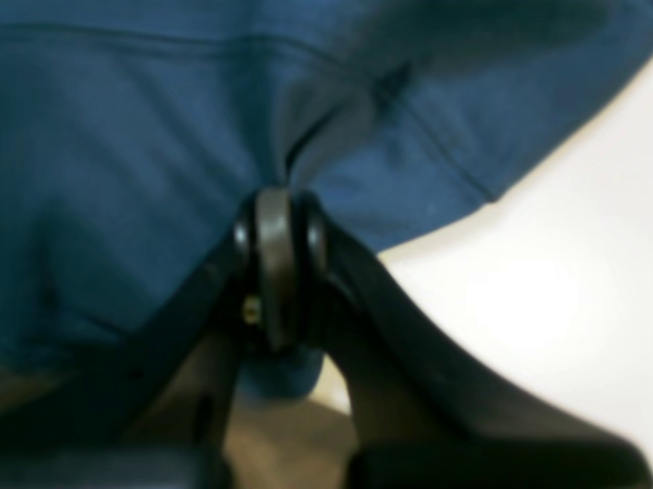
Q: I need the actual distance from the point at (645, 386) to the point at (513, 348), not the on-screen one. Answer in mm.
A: 48 mm.
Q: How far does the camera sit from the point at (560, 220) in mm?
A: 127 mm.
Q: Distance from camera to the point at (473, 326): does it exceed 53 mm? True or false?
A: True.
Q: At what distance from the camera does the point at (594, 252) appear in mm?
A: 128 mm.
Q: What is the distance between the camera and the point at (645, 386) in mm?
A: 136 mm.
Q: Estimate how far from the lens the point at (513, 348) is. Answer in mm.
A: 133 mm.
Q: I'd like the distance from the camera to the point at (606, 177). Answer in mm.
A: 126 mm.
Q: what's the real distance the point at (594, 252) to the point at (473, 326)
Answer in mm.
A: 45 mm.
